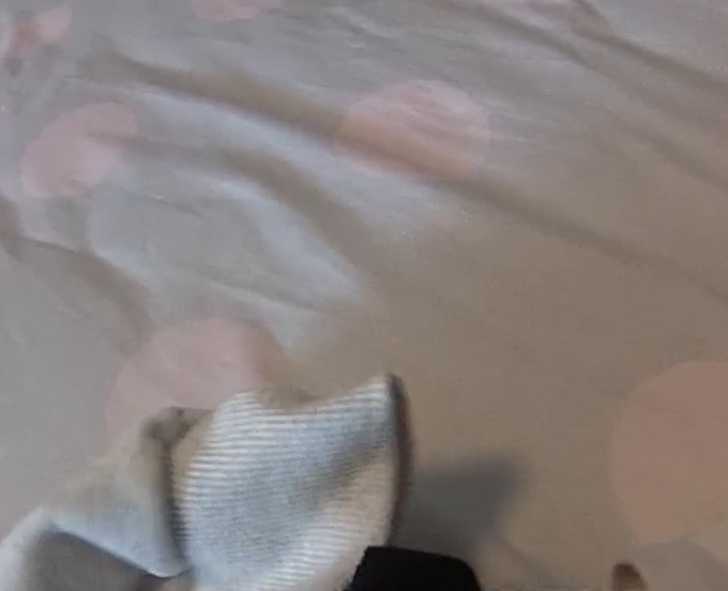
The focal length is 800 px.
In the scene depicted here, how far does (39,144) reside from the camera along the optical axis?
415mm

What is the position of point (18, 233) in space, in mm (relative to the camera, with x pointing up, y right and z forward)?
(34, -166, 366)

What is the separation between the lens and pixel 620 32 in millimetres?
355

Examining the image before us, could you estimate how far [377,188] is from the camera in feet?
1.05

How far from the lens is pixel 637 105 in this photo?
32.0 cm

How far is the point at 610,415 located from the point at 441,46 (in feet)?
0.70

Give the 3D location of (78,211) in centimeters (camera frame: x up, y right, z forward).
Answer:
(4.3, -13.4, 36.4)

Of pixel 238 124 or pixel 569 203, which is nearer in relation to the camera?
pixel 569 203

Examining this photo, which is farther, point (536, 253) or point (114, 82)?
point (114, 82)

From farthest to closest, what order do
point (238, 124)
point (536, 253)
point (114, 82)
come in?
point (114, 82), point (238, 124), point (536, 253)

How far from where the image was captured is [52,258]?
1.134ft

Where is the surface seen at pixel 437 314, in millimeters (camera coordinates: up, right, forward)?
(-6, 25, 273)

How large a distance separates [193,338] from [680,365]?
0.17m

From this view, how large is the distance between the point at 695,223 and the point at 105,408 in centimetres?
22.7

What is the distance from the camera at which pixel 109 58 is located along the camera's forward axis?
0.46 metres

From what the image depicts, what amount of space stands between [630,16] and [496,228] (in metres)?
0.16

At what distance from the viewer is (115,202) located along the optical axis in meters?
0.36

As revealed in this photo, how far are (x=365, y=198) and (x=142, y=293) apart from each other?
3.82 inches

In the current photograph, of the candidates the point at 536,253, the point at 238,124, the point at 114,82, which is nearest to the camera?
the point at 536,253

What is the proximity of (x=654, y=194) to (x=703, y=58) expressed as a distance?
96 millimetres

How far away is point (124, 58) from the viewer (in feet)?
1.48

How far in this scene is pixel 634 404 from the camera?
0.23 meters
